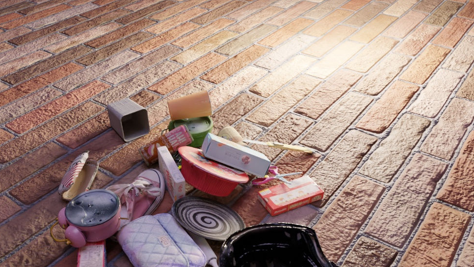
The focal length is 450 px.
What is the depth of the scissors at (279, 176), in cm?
117.6
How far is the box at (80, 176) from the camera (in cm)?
117.7
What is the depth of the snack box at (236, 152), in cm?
116.4
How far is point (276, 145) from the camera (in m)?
1.253
